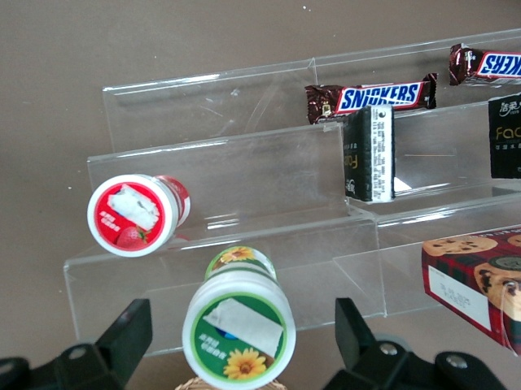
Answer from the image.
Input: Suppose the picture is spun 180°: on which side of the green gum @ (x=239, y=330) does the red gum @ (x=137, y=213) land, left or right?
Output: Right.
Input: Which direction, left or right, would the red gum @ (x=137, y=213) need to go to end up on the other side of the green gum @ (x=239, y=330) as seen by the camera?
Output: Right.
